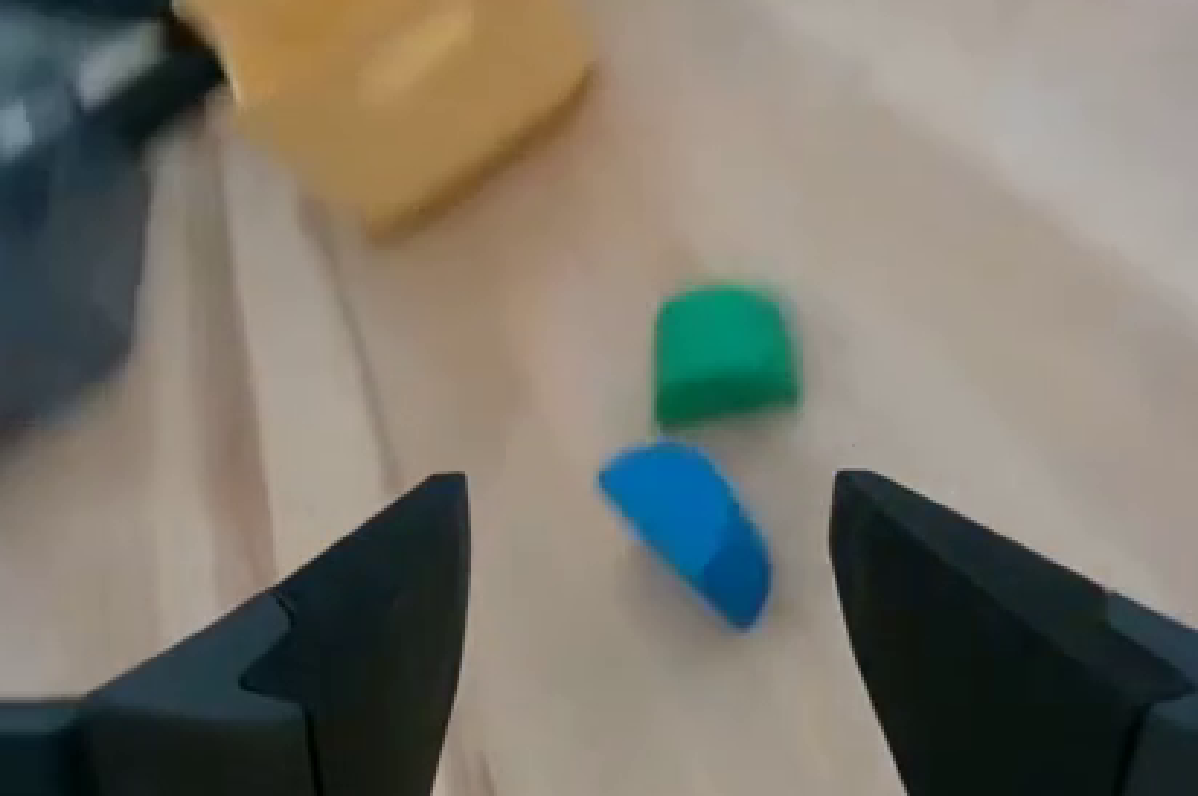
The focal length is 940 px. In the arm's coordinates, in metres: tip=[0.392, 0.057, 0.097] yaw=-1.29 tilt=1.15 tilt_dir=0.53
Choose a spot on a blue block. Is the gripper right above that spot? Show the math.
Blue block: at (664, 486)
Where the gripper would land: (878, 768)
Gap right in the image ≈ -0.026 m
Gap up in the image ≈ 0.053 m
Image right, in the arm's axes = (cos(yaw), sin(yaw)) = (cos(-1.29), sin(-1.29)) = (0.277, -0.961)
Image up, in the arm's axes = (-sin(yaw), cos(yaw)) = (0.961, 0.277)
Move = gap right × image right + gap up × image up = -0.026 × (0.277, -0.961) + 0.053 × (0.961, 0.277) = (0.044, 0.040) m
New position = tip + move = (0.392, 0.057) + (0.044, 0.040) = (0.436, 0.097) m
Distance to move = √(0.044² + 0.040²) = 0.059 m
Lined up (within 0.02 m)? 0.059 ≥ 0.02, so no
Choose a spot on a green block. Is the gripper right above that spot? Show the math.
Green block: at (722, 338)
Where the gripper would land: (878, 768)
Gap right in the image ≈ -0.012 m
Gap up in the image ≈ 0.099 m
Image right, in the arm's axes = (cos(yaw), sin(yaw)) = (cos(-1.29), sin(-1.29)) = (0.277, -0.961)
Image up, in the arm's axes = (-sin(yaw), cos(yaw)) = (0.961, 0.277)
Move = gap right × image right + gap up × image up = -0.012 × (0.277, -0.961) + 0.099 × (0.961, 0.277) = (0.092, 0.039) m
New position = tip + move = (0.392, 0.057) + (0.092, 0.039) = (0.484, 0.096) m
Distance to move = √(0.092² + 0.039²) = 0.100 m
Lined up (within 0.02 m)? 0.100 ≥ 0.02, so no
